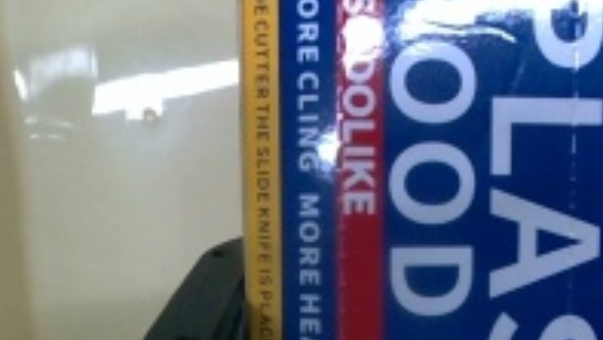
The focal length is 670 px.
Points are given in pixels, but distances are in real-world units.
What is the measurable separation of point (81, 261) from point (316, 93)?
30.5cm

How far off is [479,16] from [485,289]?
34 mm

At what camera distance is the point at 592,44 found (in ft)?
0.271

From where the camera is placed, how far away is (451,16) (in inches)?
3.28

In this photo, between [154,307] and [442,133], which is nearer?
[442,133]

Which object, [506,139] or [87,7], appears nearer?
[506,139]

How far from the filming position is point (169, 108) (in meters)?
0.365

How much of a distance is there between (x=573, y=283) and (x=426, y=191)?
0.074 ft

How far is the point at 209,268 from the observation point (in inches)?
3.64

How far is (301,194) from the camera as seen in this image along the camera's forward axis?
0.083m

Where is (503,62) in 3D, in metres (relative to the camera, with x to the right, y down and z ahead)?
(0.025, -0.013, 0.083)

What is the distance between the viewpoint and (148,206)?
14.29 inches

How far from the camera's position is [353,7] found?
0.275 ft

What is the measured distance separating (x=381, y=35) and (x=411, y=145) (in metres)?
0.014

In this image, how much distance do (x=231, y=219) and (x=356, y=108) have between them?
287 millimetres

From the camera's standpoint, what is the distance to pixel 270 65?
8.4 centimetres

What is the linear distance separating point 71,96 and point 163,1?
0.068 m

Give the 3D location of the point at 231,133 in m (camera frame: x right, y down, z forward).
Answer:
(-0.037, -0.019, 0.366)

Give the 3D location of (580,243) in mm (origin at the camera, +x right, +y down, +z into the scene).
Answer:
(36, 9, 81)

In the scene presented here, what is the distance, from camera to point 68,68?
36.3cm

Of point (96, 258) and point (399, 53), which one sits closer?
point (399, 53)
